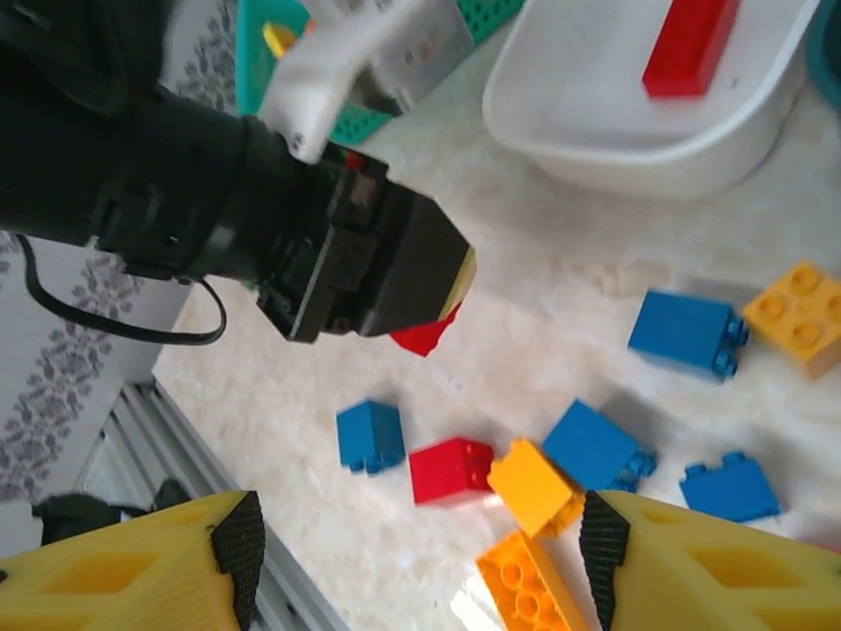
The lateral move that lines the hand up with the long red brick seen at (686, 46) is 15.1 centimeters to the right.
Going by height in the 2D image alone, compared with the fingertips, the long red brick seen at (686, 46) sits higher.
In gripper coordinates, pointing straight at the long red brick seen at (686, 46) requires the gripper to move up.
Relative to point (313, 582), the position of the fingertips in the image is higher.
